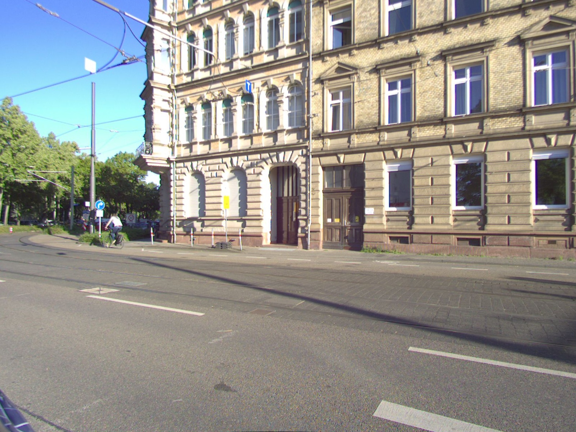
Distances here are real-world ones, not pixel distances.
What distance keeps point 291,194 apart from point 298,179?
87cm

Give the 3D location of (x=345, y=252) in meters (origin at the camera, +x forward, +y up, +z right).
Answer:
(16.37, -1.59, 2.57)

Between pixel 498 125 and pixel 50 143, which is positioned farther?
pixel 50 143

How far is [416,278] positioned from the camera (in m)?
9.40

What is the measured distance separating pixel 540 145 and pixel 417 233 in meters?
5.22

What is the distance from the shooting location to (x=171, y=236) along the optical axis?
834 inches

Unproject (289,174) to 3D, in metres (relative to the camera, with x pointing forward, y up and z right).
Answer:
(19.24, 2.15, 0.09)

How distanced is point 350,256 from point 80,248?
1553cm

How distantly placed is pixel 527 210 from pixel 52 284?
15.2m

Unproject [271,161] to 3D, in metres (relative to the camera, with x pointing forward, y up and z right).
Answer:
(18.28, 2.70, -0.84)

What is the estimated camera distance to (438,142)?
1468cm

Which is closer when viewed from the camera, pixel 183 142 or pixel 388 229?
pixel 388 229

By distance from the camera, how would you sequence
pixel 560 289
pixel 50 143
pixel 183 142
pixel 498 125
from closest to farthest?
pixel 560 289 < pixel 498 125 < pixel 183 142 < pixel 50 143

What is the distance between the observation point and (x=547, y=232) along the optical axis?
42.6ft

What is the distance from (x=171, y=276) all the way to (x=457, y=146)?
11719mm

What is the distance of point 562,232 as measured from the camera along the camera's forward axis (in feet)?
42.0

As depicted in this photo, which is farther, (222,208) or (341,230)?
(222,208)

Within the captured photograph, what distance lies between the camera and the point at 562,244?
12.9 metres

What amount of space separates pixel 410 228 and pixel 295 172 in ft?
21.5

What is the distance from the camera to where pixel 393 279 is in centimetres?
924

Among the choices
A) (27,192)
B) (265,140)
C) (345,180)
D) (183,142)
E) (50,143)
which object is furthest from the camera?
(50,143)

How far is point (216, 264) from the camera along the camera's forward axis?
12.7 m

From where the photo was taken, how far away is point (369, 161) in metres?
16.0
